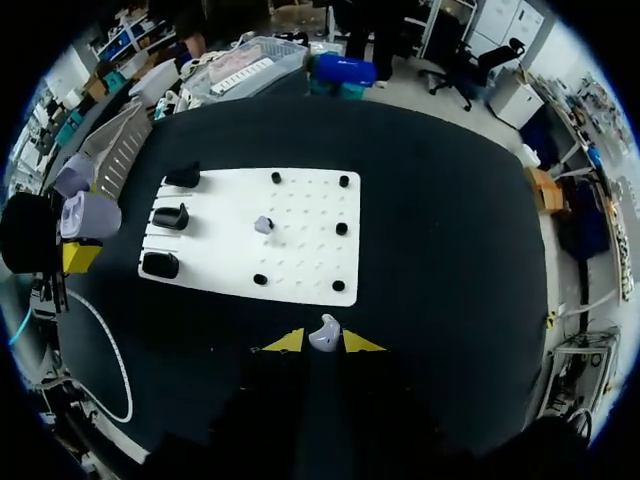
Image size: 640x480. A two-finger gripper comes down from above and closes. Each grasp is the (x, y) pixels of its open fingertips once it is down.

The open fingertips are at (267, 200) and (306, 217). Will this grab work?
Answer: No

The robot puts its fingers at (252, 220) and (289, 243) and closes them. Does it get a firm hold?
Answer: Yes

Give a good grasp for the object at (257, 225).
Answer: [[252, 234], [283, 230]]

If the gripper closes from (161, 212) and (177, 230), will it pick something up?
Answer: No

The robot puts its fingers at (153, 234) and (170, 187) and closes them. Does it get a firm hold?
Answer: No

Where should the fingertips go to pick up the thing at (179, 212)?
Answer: [[166, 244], [179, 200]]

